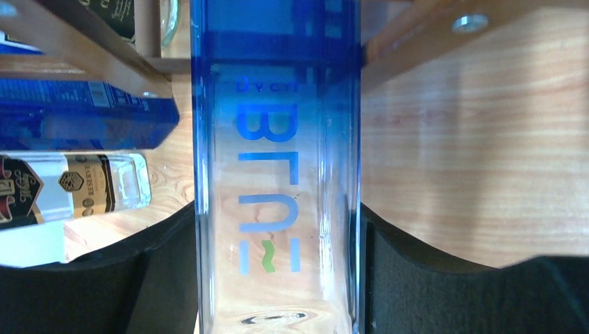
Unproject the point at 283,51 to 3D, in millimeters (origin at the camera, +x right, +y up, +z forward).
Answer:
(-3, 39, 102)

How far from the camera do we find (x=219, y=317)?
0.102 meters

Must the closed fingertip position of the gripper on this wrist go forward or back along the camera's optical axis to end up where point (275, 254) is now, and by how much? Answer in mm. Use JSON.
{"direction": "back", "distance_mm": 45}

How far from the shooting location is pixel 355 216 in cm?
10.8

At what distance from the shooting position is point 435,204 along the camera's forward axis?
15.7 centimetres

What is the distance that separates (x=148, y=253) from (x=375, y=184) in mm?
132

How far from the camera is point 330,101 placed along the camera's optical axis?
0.343 ft

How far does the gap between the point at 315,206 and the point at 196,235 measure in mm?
42

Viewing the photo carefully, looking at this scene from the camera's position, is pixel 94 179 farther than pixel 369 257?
Yes

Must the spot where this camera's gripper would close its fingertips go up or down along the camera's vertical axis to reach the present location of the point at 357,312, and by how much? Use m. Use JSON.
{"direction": "down", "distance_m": 0.033}

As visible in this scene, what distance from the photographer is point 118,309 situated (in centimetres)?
6.2

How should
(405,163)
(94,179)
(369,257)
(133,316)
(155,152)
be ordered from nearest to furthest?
(133,316)
(369,257)
(405,163)
(94,179)
(155,152)

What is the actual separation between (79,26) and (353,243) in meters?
0.116

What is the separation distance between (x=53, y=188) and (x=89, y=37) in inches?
9.13

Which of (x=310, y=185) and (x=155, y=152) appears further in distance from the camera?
(x=155, y=152)

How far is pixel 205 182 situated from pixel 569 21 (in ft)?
0.522

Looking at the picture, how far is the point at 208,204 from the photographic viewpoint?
0.103 meters

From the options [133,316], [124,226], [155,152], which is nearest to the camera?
[133,316]

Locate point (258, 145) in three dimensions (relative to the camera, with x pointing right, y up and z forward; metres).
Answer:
(-0.011, 0.007, 0.103)

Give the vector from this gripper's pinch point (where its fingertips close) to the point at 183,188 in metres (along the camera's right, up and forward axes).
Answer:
(-0.103, -0.004, 0.151)

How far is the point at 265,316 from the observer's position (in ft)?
0.338

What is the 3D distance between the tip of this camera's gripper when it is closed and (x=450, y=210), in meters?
0.088

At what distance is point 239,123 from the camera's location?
0.103 metres

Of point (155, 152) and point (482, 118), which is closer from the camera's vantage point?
point (482, 118)

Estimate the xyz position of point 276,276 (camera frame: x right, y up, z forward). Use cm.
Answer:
(-0.5, -3.9, 10.4)

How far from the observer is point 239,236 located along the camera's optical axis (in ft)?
0.338

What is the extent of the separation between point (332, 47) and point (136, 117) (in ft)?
0.738
